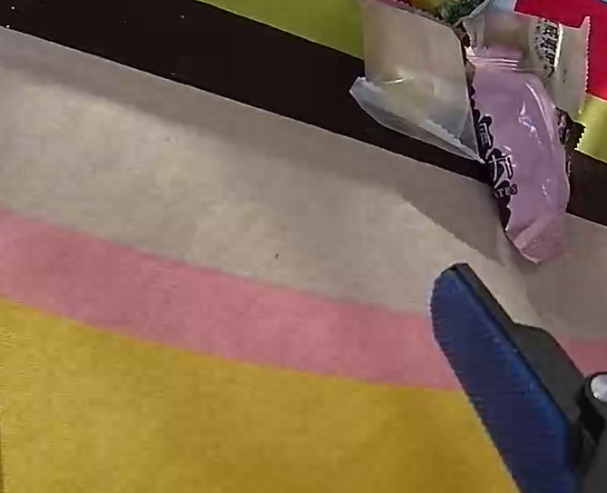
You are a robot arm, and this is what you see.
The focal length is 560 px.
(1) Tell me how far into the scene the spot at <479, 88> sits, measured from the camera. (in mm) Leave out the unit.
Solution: 186
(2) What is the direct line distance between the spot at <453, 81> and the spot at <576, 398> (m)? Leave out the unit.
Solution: 0.14
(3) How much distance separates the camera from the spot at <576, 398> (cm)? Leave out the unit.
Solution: 8
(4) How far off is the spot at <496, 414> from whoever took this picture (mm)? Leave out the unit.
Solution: 96
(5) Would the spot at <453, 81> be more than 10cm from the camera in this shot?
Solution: Yes.
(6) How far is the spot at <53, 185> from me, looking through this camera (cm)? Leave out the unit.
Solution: 13
